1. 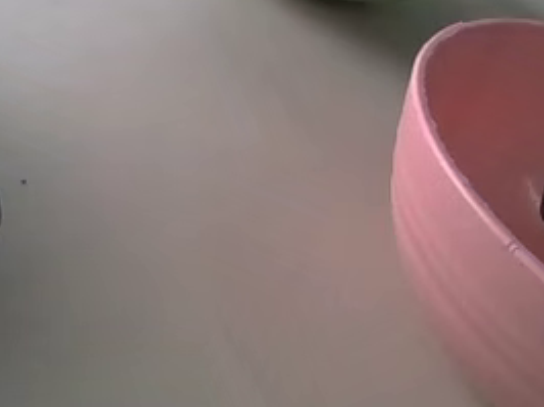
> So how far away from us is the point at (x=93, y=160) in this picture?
In camera coordinates, the point at (x=93, y=160) has a depth of 214mm.
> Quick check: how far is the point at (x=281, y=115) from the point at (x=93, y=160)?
The point at (x=281, y=115) and the point at (x=93, y=160) are 69mm apart.
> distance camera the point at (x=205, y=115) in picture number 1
The distance from the camera to the point at (x=205, y=115) in picture number 1 is 245mm.
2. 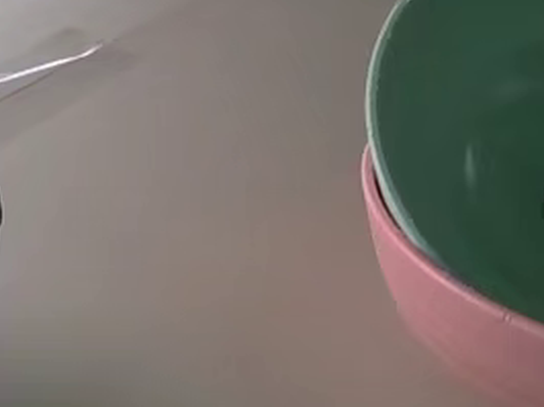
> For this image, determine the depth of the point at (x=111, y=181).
The distance from the camera to the point at (x=111, y=181) is 292mm.
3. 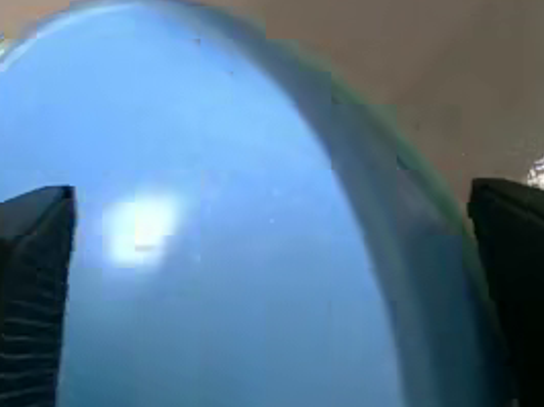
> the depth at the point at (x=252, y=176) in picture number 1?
The point at (x=252, y=176) in picture number 1 lies at roughly 231mm from the camera.
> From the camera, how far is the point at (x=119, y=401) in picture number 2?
The distance from the camera to the point at (x=119, y=401) in picture number 2 comes out to 211mm.
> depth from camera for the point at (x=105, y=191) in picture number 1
The photo places the point at (x=105, y=191) in picture number 1 at a depth of 208mm.
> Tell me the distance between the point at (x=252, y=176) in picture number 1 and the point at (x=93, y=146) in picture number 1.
As the crow flies, the point at (x=252, y=176) in picture number 1 to the point at (x=93, y=146) in picture number 1 is 46mm.
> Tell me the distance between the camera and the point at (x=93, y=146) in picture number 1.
The point at (x=93, y=146) in picture number 1 has a depth from the camera of 219mm.
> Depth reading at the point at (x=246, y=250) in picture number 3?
From the lens, the point at (x=246, y=250) in picture number 3 is about 146mm away.
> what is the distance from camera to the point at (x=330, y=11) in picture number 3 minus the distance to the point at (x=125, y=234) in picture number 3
The range offset of the point at (x=330, y=11) in picture number 3 beyond the point at (x=125, y=234) in picture number 3 is 64mm.
